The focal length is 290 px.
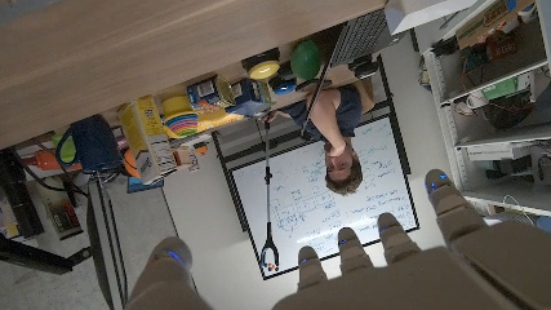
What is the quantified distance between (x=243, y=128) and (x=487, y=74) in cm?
174.5

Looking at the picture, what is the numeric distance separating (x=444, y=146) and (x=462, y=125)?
0.223m

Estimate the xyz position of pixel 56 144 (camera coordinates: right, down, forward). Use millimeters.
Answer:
(-472, -16, 667)

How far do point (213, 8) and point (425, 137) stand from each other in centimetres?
219.2

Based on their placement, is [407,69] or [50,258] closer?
[50,258]

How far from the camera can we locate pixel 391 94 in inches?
75.20

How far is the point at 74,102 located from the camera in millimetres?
479

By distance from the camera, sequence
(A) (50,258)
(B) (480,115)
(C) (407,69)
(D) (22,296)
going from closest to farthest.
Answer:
(A) (50,258) < (D) (22,296) < (B) (480,115) < (C) (407,69)

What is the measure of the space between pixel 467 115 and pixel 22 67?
2.247 meters

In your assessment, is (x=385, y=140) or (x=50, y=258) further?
(x=385, y=140)

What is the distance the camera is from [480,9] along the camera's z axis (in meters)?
1.395

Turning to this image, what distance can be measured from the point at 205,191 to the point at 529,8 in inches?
85.48

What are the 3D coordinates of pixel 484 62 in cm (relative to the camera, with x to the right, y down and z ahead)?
(133.9, -53.4, 181.5)

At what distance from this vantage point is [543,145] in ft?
4.794

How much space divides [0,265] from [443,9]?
1.506 m

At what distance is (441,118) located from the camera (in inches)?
78.44

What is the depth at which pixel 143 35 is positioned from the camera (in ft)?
1.207

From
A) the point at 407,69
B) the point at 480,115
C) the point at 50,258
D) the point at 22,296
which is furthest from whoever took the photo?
the point at 407,69

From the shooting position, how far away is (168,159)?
675mm

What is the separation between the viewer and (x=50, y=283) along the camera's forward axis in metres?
1.199

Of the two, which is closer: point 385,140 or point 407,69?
point 385,140

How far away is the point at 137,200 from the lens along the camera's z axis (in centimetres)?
202.9

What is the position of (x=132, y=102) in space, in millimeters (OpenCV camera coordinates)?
(-302, -97, 656)
